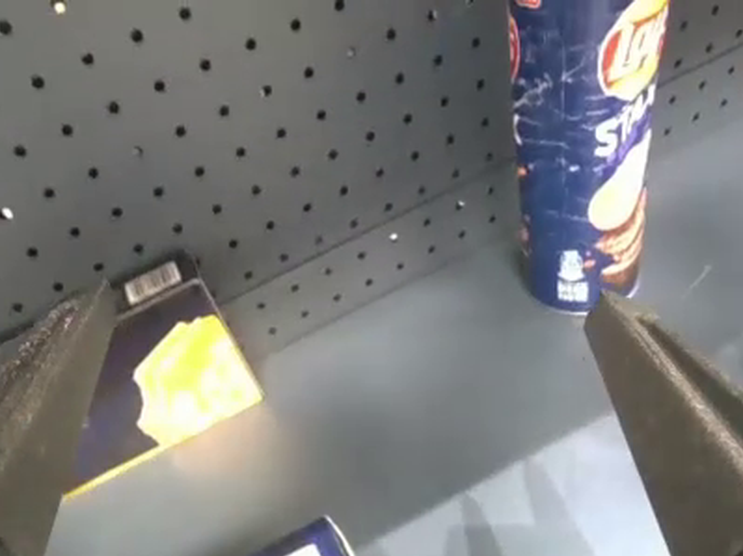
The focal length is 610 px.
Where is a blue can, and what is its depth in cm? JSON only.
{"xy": [585, 45], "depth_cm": 25.9}
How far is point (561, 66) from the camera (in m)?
0.269
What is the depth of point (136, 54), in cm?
28.6
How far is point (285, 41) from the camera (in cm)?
30.9
